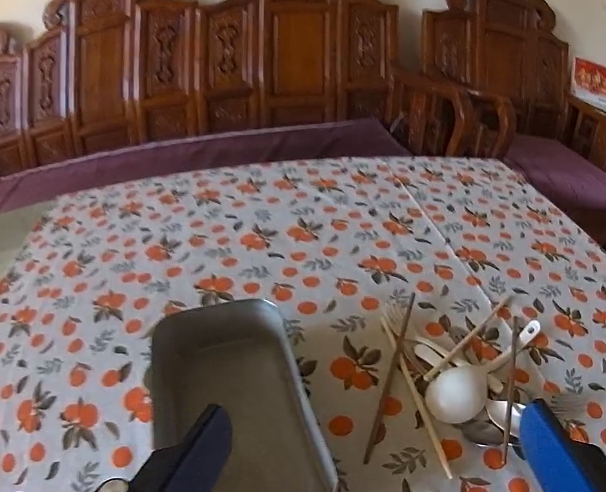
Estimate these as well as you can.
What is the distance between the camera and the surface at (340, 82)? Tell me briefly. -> The distance between the lens and the surface at (340, 82) is 133.9 cm.
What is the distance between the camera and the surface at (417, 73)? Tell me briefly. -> The distance between the lens and the surface at (417, 73) is 130.6 cm.
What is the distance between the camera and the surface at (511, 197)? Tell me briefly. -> The distance between the lens and the surface at (511, 197) is 68.3 cm.
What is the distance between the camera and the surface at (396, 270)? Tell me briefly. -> The distance between the lens and the surface at (396, 270) is 49.4 cm.
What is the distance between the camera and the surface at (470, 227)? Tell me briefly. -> The distance between the lens and the surface at (470, 227) is 58.6 cm.
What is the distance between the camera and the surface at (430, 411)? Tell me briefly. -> The distance between the lens and the surface at (430, 411) is 32.0 cm.
